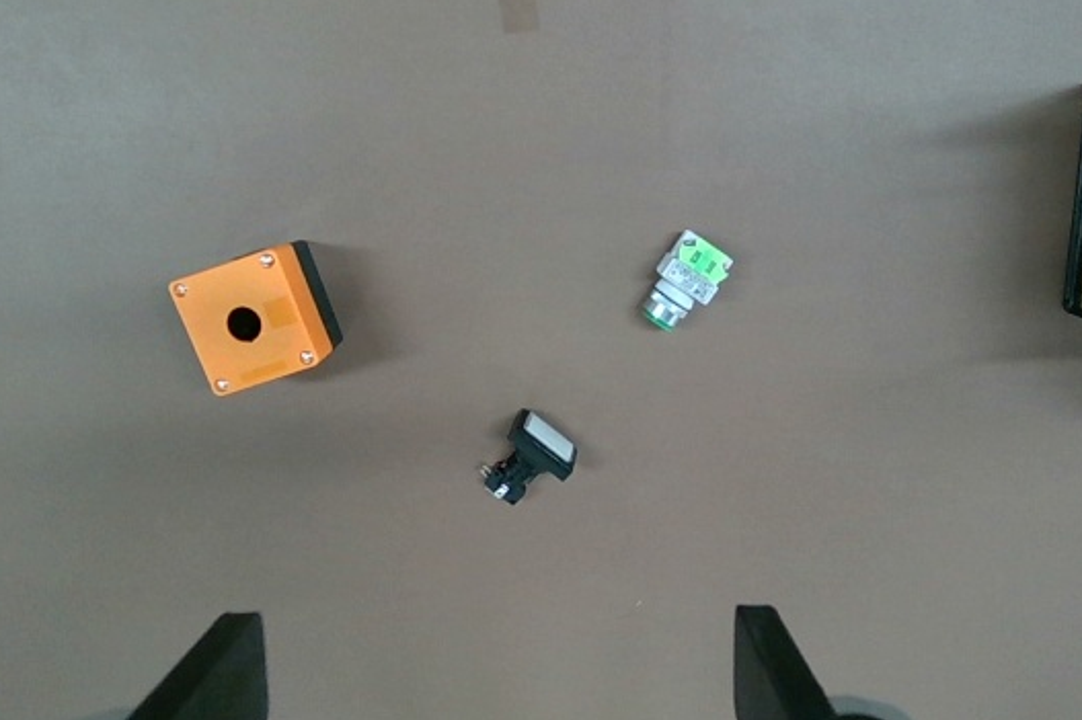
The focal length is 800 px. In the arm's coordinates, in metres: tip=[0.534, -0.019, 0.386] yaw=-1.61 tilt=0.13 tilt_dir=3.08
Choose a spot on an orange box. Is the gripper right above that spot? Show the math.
Orange box: at (257, 316)
Spot straight below the gripper: (540, 291)
Error right in the picture ≈ -0.174 m
Error up in the picture ≈ -0.003 m
Picture right, in the arm's axes = (cos(yaw), sin(yaw)) = (cos(-1.61), sin(-1.61)) = (-0.039, -0.999)
Picture up, in the arm's axes = (-sin(yaw), cos(yaw)) = (0.999, -0.039)
Move = error right × picture right + error up × picture up = -0.174 × (-0.039, -0.999) + (-0.003) × (0.999, -0.039) = (0.004, 0.174) m
Target = tip + move = (0.534, -0.019) + (0.004, 0.174) = (0.538, 0.155) m
Distance to move = √(0.004² + 0.174²) = 0.174 m
Lined up (within 0.02 m)? 0.174 ≥ 0.02, so no
